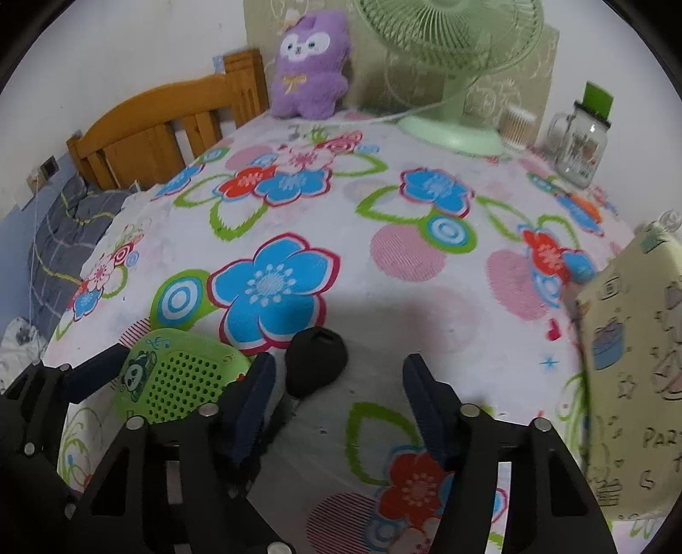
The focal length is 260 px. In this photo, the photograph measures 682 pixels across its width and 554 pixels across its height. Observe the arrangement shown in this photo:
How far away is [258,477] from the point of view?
0.317 ft

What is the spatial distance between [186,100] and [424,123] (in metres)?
0.52

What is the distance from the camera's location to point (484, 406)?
0.366 feet

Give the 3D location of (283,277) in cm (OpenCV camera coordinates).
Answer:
(-3.5, -0.9, 16.4)

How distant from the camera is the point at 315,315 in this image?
0.484ft

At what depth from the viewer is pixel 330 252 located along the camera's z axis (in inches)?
6.94

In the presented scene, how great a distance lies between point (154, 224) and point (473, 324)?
0.29m

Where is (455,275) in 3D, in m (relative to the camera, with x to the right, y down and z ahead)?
(0.077, -0.011, 0.162)

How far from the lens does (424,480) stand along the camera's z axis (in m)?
0.09

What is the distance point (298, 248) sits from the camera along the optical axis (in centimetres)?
18.0

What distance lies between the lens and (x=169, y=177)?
0.61 metres

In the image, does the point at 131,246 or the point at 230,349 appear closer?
the point at 230,349

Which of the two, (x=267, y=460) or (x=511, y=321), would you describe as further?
(x=511, y=321)

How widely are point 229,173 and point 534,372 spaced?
331 mm

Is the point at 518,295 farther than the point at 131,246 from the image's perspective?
No

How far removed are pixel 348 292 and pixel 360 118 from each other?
348 millimetres

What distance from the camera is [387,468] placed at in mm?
98
